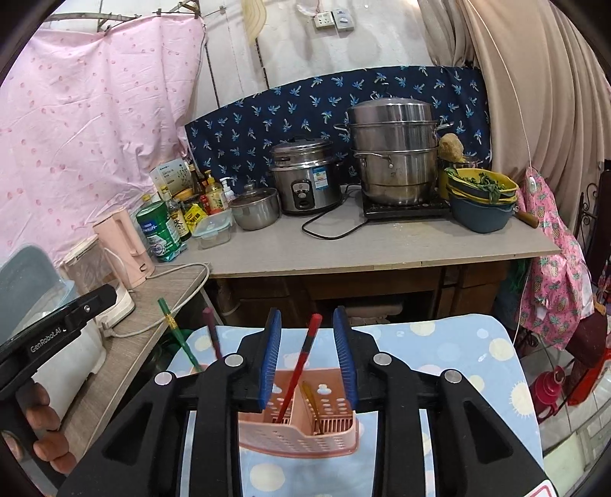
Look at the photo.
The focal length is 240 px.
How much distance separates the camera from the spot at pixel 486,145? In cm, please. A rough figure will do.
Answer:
68 centimeters, roughly.
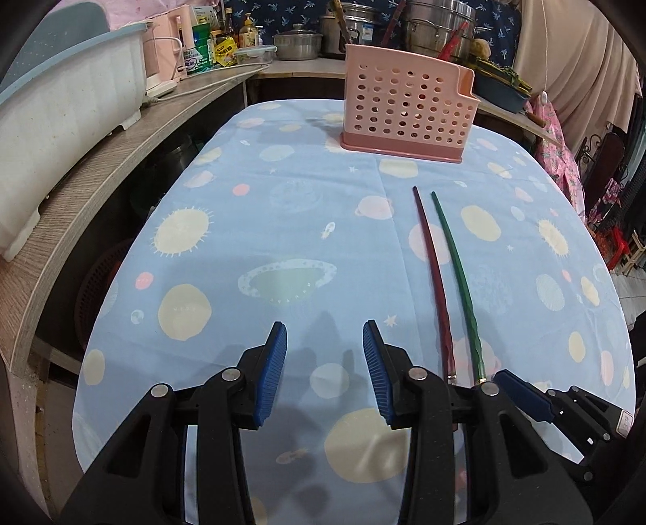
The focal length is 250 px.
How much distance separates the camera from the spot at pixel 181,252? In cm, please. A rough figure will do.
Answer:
20 centimeters, roughly.
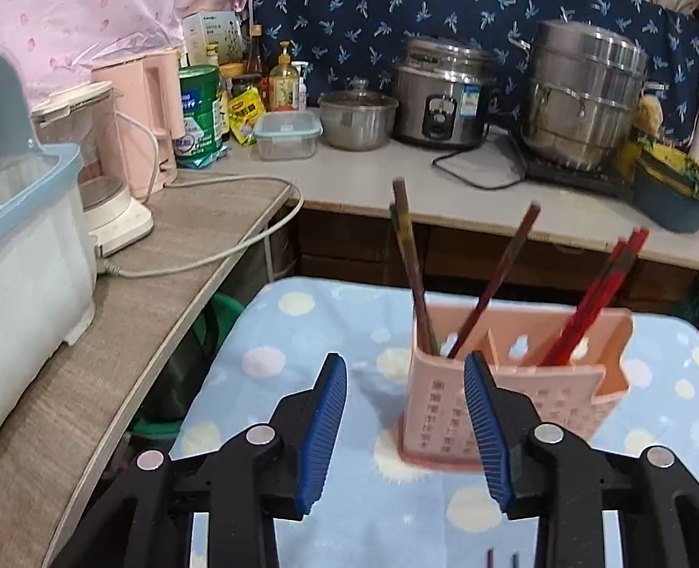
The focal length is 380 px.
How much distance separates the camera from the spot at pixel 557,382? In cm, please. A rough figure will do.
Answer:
23 centimeters, roughly.
